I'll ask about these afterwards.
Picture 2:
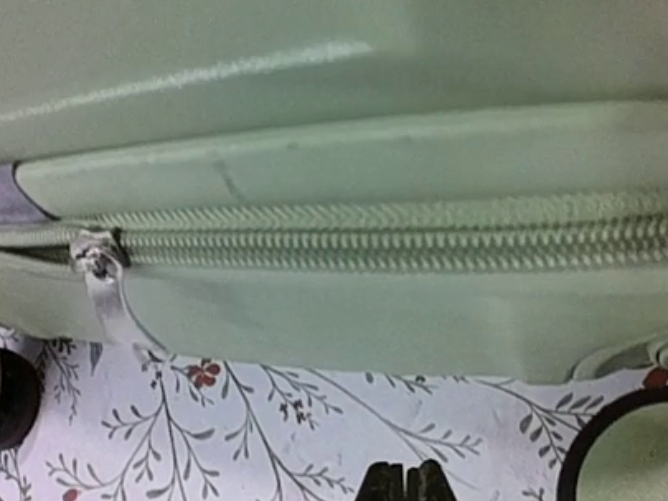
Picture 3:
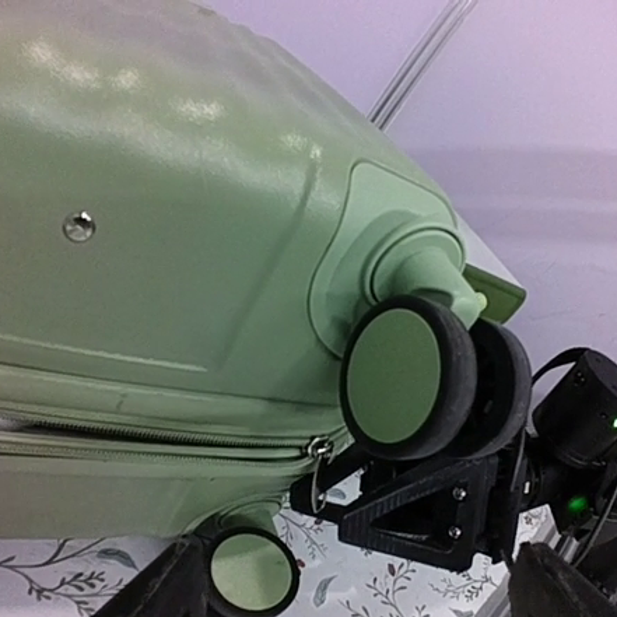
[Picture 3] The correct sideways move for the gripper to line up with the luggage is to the left.
